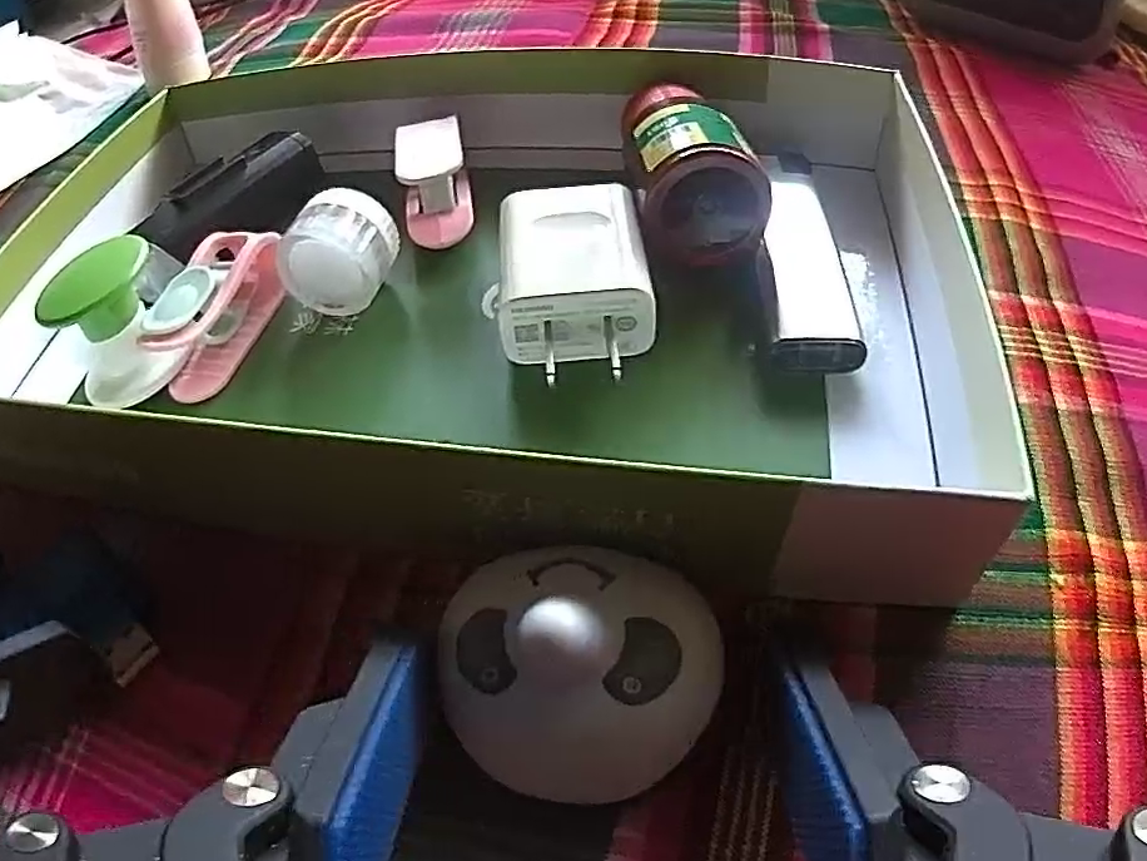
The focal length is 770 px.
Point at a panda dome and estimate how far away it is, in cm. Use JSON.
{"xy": [580, 686], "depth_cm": 10.6}
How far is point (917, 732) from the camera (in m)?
0.115
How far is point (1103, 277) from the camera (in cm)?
18.7
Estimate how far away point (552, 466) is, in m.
0.110
